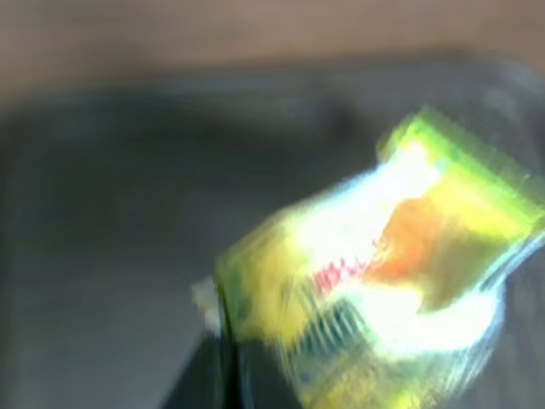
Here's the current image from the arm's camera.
Work out how far the spot at pixel (220, 102) is from the camera's viewpoint. Round it.
0.24 meters
Would you say the spot at pixel (165, 136) or the spot at pixel (508, 19) is farther from the camera?
The spot at pixel (508, 19)
Give the depth of the spot at pixel (56, 37) relative to the camera. Round it.
0.23 meters
What distance separates the spot at pixel (297, 54) from the camera? Round it.
0.27 meters
closer one? the spot at pixel (84, 59) / the spot at pixel (504, 27)
The spot at pixel (84, 59)
